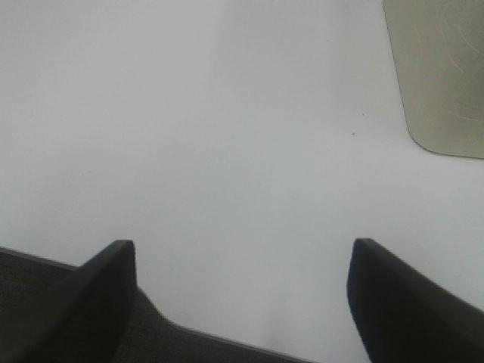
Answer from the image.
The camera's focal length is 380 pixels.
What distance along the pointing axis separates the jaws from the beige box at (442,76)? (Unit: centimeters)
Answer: about 26.0 centimetres
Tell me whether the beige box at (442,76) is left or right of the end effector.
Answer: right
